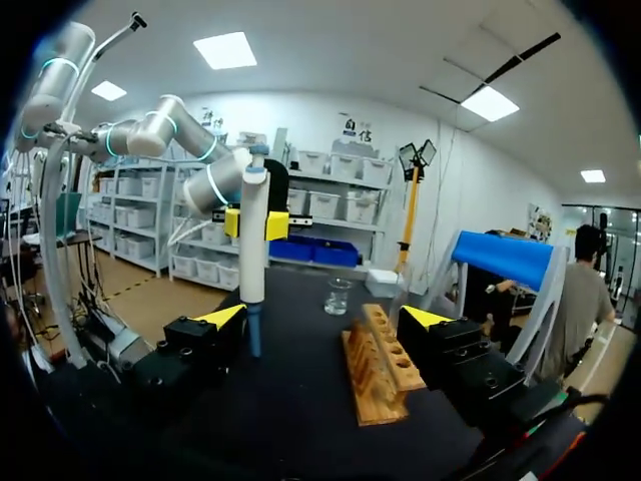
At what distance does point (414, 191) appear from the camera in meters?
1.906

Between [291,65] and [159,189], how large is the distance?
2066mm

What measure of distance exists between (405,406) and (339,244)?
2263mm

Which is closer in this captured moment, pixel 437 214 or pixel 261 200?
pixel 261 200

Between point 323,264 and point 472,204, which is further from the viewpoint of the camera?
point 472,204

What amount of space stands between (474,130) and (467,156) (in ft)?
1.518

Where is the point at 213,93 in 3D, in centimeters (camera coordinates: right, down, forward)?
(-163.3, -207.5, 227.8)

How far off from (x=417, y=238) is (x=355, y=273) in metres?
0.938

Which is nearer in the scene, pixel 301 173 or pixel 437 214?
pixel 301 173

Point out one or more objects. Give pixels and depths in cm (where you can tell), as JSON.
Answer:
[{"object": "glass beaker", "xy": [338, 297]}, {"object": "rack", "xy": [386, 369]}, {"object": "pipette", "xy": [252, 251], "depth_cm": 17.3}]

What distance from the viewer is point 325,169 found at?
2085mm

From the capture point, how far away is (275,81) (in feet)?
7.022

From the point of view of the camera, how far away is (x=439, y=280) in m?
0.434

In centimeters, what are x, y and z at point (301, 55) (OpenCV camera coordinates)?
(-23.9, -186.7, 160.7)

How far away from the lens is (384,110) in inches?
94.54

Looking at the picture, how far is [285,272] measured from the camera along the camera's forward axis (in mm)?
850

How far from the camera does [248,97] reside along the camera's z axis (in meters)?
2.323

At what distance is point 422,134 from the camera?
2.446 m
